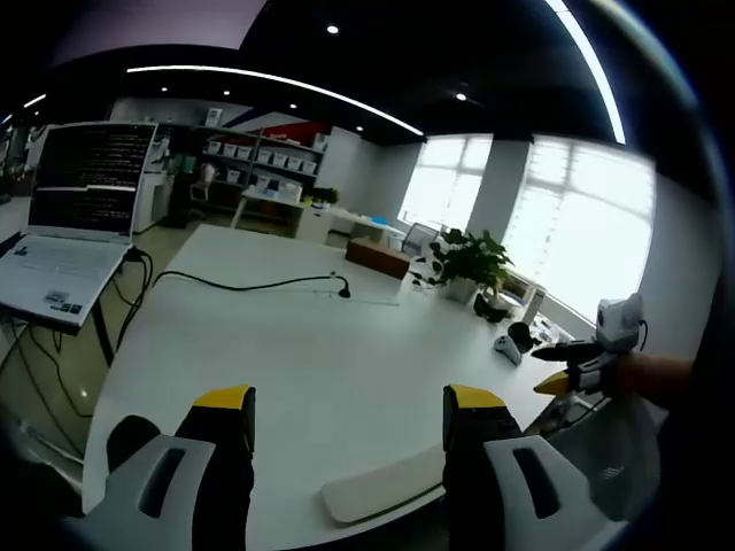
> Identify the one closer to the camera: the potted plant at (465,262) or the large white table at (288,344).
The large white table.
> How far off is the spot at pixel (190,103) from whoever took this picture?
Approximately 3.80 meters.
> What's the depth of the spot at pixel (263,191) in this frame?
Approximately 3.26 meters.
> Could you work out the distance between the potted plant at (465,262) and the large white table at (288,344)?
Approximately 0.89 meters.
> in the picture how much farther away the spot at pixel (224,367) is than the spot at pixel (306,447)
Approximately 0.08 meters.
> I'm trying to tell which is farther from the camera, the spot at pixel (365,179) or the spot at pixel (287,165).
The spot at pixel (365,179).
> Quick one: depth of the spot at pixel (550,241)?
Approximately 2.02 meters.
